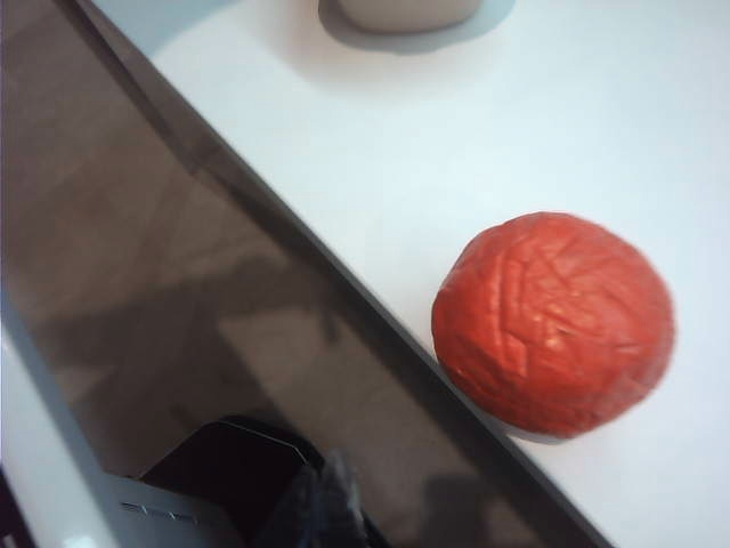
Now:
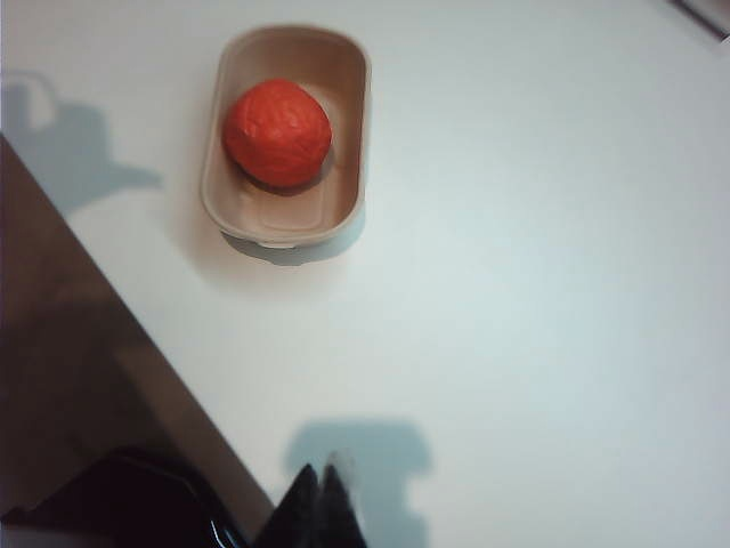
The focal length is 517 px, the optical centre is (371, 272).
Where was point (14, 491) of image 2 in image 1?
[124, 465]
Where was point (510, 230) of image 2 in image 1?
out of view
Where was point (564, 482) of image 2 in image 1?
out of view
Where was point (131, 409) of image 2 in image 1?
[236, 379]
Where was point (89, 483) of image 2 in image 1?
[196, 448]
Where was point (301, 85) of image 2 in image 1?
out of view
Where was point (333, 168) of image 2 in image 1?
out of view
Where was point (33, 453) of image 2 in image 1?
[142, 426]
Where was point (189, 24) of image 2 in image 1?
out of view
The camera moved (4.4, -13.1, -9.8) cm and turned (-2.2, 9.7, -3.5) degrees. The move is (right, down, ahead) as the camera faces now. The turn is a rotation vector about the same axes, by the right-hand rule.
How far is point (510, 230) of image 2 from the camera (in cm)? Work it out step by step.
Match in image 1: out of view, so can't triangulate
Depth ≈ 40.0 cm
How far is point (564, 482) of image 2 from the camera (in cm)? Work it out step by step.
Match in image 1: out of view, so can't triangulate
Depth ≈ 33.8 cm
